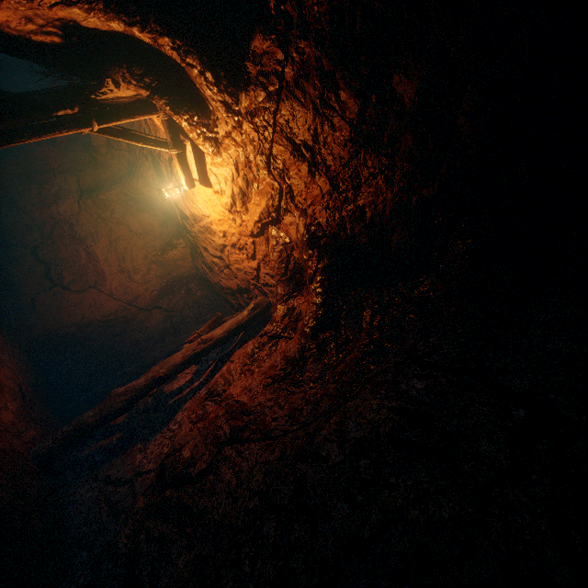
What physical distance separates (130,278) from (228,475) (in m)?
7.20

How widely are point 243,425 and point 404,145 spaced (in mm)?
3345

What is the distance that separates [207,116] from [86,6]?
5.59 feet

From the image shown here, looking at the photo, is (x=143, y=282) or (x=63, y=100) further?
(x=143, y=282)

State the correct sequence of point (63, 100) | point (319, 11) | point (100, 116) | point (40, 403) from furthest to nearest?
1. point (40, 403)
2. point (100, 116)
3. point (63, 100)
4. point (319, 11)

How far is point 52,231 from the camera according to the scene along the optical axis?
785 centimetres

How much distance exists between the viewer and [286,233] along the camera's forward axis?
485 centimetres

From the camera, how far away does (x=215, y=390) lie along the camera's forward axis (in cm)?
426

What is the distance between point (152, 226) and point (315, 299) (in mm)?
6944

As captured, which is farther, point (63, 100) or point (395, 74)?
point (63, 100)

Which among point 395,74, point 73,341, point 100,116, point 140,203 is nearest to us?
point 395,74

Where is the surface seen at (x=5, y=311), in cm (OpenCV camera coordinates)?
(-682, 42, 694)

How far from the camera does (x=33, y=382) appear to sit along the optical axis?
6.27m

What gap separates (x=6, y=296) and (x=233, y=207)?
621 centimetres

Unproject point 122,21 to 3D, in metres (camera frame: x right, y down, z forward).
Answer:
(-1.99, -3.17, 3.42)

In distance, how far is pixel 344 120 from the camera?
3.08 metres

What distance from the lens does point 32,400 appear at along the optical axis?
5371mm

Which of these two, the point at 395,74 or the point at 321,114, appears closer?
the point at 395,74

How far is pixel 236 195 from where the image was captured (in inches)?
213

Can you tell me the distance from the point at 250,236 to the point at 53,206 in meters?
5.89

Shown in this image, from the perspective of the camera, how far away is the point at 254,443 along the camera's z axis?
9.91ft

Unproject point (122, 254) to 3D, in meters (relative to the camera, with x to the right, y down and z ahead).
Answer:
(-4.88, -1.14, 8.37)

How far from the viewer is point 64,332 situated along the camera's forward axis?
24.3 ft
